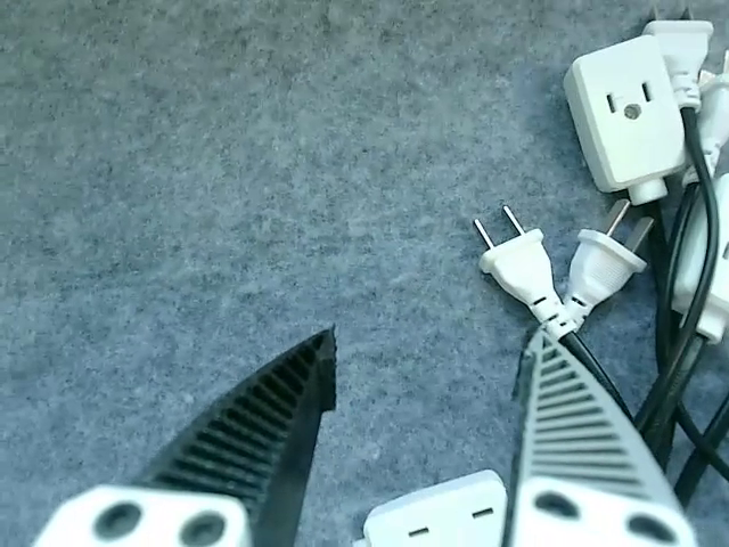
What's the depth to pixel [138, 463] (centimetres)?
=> 20.5cm.
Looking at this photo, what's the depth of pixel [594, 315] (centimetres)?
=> 18.9cm.
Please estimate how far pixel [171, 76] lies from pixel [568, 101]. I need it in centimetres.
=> 17.4cm.
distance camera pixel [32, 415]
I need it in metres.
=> 0.216m.
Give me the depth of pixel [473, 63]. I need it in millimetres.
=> 215mm.
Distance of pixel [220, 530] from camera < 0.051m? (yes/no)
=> No.
